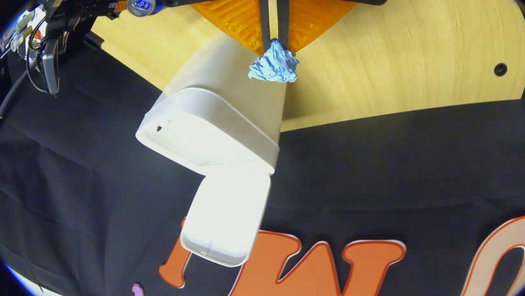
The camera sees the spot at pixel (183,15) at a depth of 37.5 centimeters.
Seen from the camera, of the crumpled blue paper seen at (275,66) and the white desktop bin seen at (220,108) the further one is the white desktop bin.
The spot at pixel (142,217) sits 81.5 centimeters from the camera.
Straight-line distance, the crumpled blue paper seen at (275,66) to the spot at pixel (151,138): 34.4 centimeters.
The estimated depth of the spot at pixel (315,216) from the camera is 43.0 centimeters.
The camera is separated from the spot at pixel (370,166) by 42.7 centimeters.
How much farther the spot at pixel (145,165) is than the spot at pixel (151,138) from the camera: 56.1 centimeters.
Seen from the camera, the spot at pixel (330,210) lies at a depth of 42.0 centimeters.
